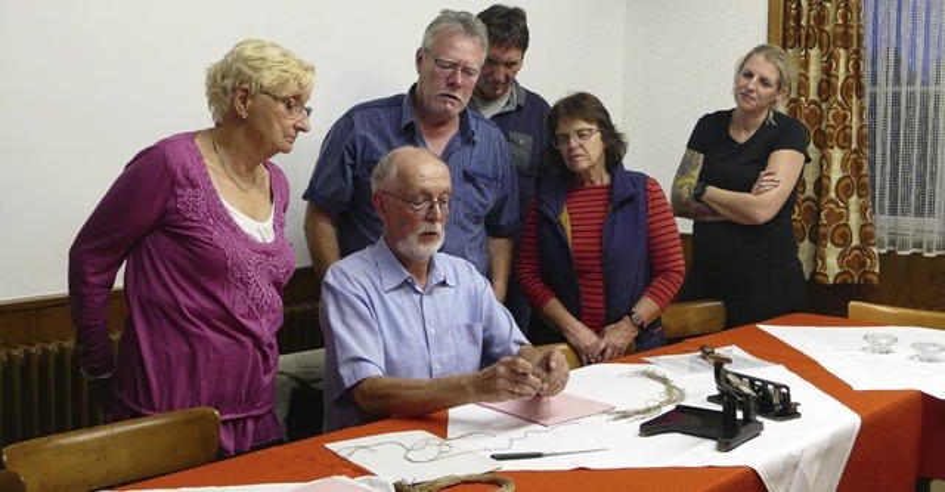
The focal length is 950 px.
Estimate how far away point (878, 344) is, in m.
2.65
